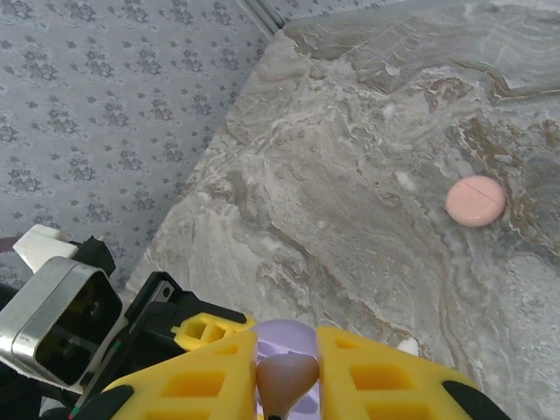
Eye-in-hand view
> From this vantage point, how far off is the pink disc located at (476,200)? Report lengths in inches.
12.5 in
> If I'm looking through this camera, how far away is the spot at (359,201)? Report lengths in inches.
16.6 in
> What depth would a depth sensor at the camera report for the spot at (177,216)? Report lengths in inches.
26.4 in
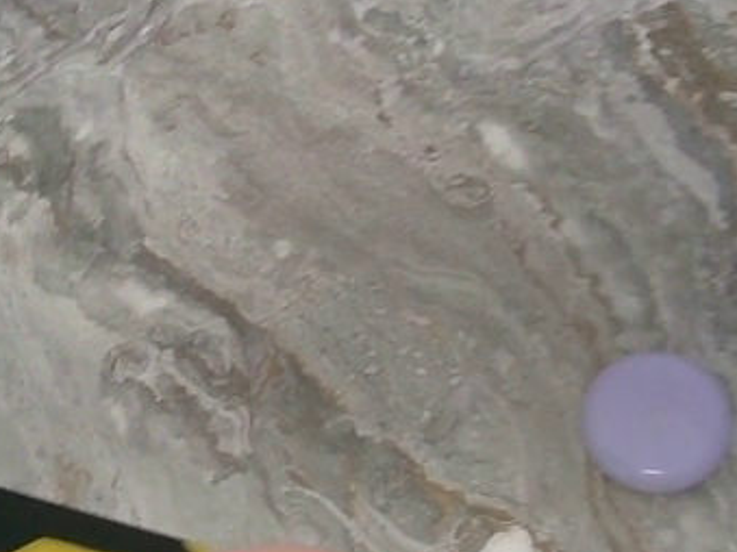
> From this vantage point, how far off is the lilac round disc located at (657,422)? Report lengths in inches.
11.8 in
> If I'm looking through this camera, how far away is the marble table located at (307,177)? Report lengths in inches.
16.9 in
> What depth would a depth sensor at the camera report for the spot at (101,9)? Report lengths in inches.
21.8 in
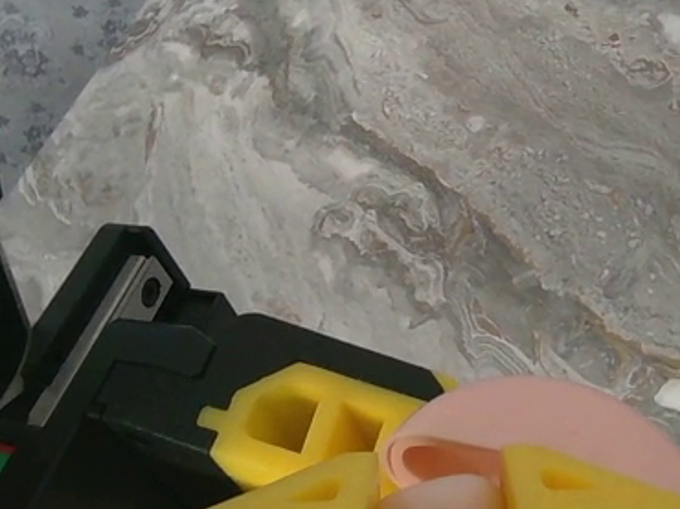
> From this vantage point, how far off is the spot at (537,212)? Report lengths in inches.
13.6 in
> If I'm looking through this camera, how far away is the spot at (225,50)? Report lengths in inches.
20.9 in
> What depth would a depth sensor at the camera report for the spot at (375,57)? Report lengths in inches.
17.5 in
